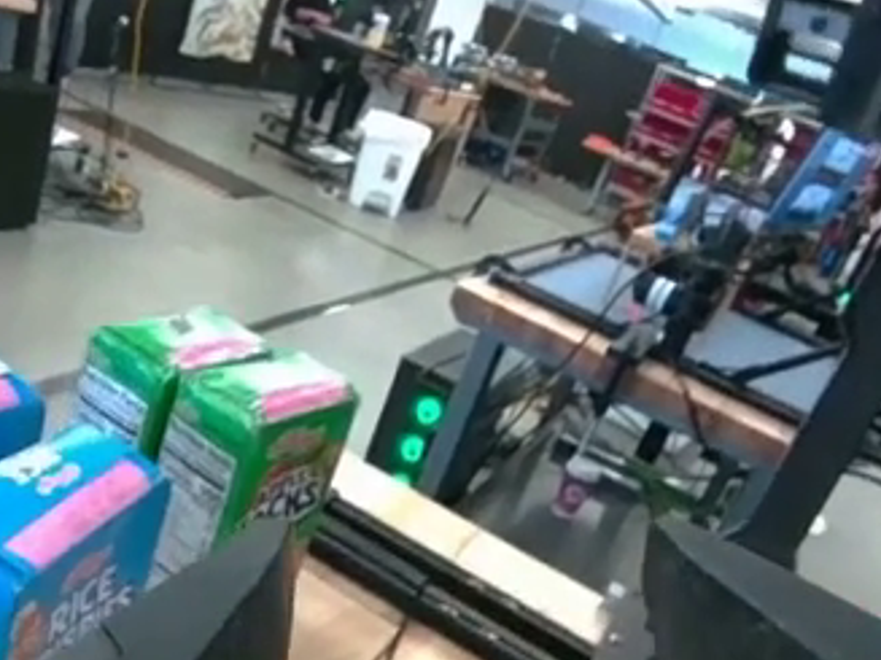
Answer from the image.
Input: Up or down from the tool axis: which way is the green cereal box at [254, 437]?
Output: Down.
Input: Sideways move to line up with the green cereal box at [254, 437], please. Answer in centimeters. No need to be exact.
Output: 7 centimeters left.
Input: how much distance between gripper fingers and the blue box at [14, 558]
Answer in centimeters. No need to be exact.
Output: Around 15 centimeters.
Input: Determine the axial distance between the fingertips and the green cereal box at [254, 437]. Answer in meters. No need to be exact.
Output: Around 0.21 meters.
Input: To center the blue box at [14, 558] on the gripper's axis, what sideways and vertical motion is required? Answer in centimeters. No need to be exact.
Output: 10 centimeters left / 5 centimeters down.
